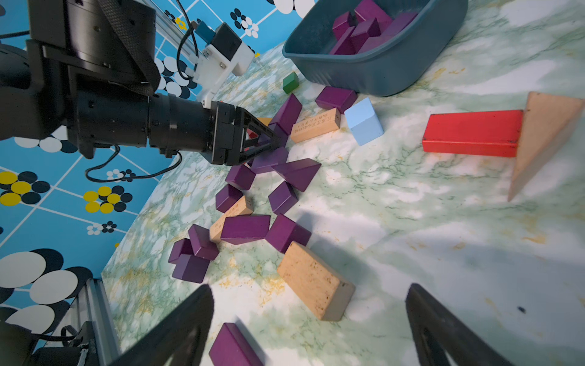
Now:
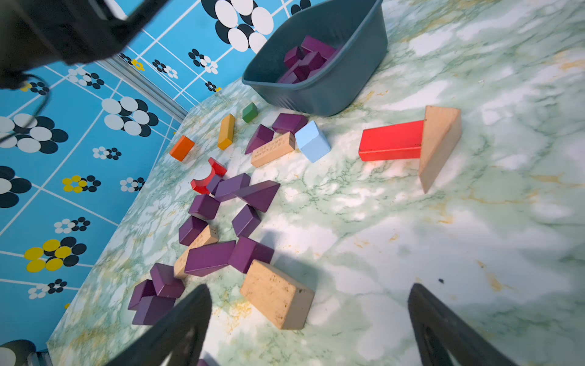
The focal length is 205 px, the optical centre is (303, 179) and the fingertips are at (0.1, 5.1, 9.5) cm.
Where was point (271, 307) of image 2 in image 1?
[311, 295]
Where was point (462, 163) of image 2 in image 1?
[569, 170]
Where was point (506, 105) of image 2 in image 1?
out of view
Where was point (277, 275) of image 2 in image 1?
[318, 263]
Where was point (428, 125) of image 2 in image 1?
[532, 117]
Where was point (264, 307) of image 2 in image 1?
[303, 293]
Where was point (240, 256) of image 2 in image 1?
[278, 234]
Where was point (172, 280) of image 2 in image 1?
[208, 243]
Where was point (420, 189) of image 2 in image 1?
[501, 195]
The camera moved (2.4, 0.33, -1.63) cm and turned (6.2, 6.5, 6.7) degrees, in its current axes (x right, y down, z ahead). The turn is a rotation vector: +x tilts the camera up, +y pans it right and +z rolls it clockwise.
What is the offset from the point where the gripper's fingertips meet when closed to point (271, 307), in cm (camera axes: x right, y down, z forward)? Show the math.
Same point in image 1: (311, 295)
Lens distortion: small
Without the rotation = (311, 295) rotated by (-6.2, -6.5, -6.7) degrees = (303, 326)
Disparity in x = 303 - 271 = 32 px
Pixels from centre = 303 - 303 = 0 px
Depth = (focal length * move right - pixels from centre * move ahead) / disparity = (205 * 2.4 - 0 * (-1.63)) / 32 = (492 - 0) / 32 = 492 / 32 = 15.4 cm
Right of the camera ≈ -2.4 cm
Down from the camera ≈ 9.0 cm
From the fingertips = (right, down, depth) - fingertips = (-2.4, 9.0, 15.4) - (0.1, 5.1, 9.5) = (-2.5, 3.9, 5.9) cm
If I closed now, would that point be between the fingertips? no
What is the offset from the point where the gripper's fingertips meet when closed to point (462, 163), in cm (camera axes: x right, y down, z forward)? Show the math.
Same point in image 1: (569, 170)
Lens distortion: small
Without the rotation = (569, 170) rotated by (-6.2, -6.5, -6.7) degrees = (512, 166)
Disparity in x = 512 - 462 = 50 px
Pixels from centre = 512 - 303 = 209 px
Depth = (focal length * move right - pixels from centre * move ahead) / disparity = (205 * 2.4 - 209 * (-1.63)) / 50 = (492 - (-340.67)) / 50 = 832.67 / 50 = 16.7 cm
Right of the camera = (x - centre x) * depth / focal length = (462 - 303) * 16.7 / 205 = 13.0 cm
Down from the camera = (y - centre y) * depth / focal length = (163 - 179) * 16.7 / 205 = -1.3 cm
From the fingertips = (right, down, depth) - fingertips = (13.0, -1.3, 16.7) - (0.1, 5.1, 9.5) = (12.9, -6.4, 7.2) cm
If I closed now, would that point be between the fingertips? no
